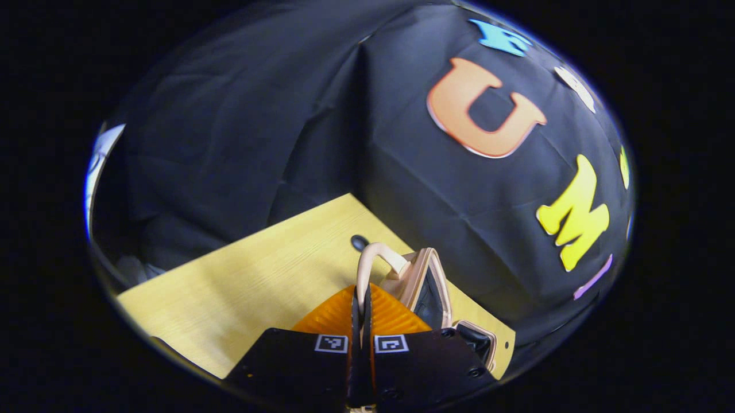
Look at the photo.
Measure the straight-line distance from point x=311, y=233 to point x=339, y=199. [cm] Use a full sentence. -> Taking depth into account, point x=311, y=233 and point x=339, y=199 are 15.8 cm apart.
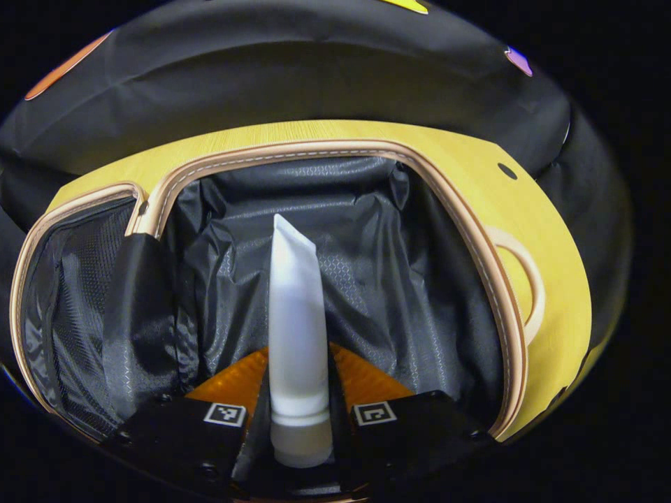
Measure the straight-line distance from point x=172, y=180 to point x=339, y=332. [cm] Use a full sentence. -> Taking depth into account, point x=172, y=180 and point x=339, y=332 are 16.8 cm apart.
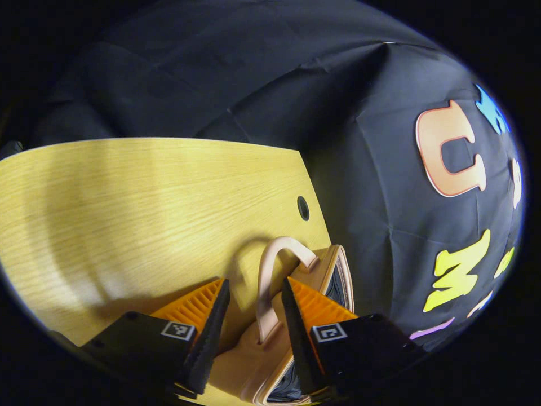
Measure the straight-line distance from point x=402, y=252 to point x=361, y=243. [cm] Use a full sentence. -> Taking depth into account, point x=402, y=252 and point x=361, y=243 are 13.0 cm apart.
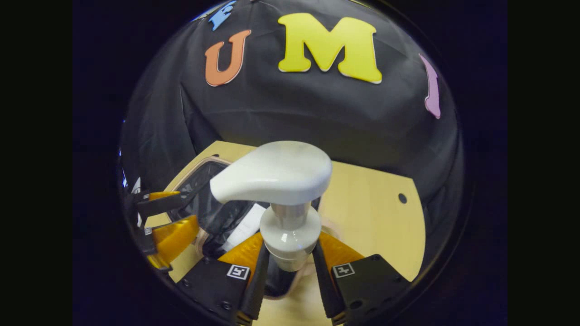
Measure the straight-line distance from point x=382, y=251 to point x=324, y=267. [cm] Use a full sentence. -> Taking depth into account, point x=382, y=251 and point x=324, y=267 are 33.3 cm apart.
